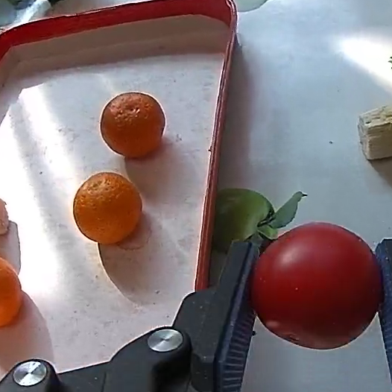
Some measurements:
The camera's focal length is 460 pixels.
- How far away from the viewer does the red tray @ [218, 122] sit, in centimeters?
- I'd say 22.7 cm.
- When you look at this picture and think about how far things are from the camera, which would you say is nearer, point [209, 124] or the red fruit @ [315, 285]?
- The nearer one is the red fruit @ [315, 285].
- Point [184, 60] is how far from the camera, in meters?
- It's about 0.308 m away.
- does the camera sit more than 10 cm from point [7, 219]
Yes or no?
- yes
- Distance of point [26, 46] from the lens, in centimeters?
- Approximately 35.5 cm.
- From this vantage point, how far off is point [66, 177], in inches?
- I'd estimate 10.7 in.
